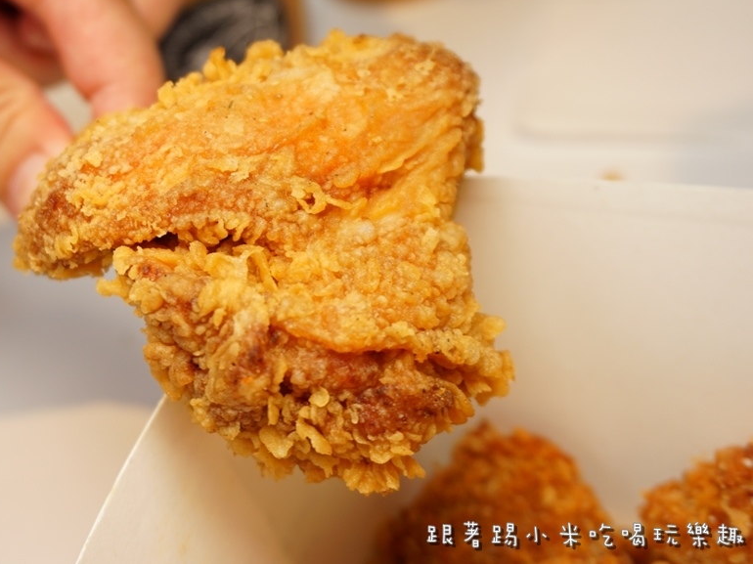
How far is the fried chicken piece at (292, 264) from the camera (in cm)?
23.0
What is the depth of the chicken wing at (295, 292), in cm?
23.0
